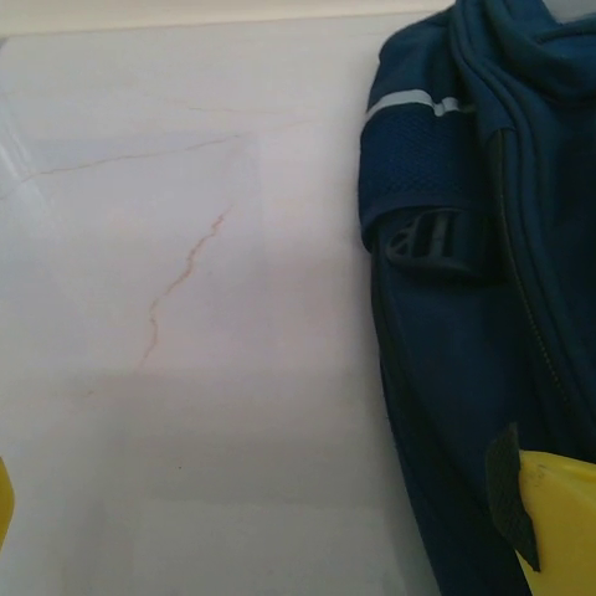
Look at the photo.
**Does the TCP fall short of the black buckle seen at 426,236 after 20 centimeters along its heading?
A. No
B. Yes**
A.

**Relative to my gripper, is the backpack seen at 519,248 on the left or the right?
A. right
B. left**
A.

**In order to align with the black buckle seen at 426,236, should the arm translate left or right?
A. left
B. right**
B.

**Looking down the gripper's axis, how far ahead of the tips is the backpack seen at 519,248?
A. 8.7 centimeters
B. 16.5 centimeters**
A.

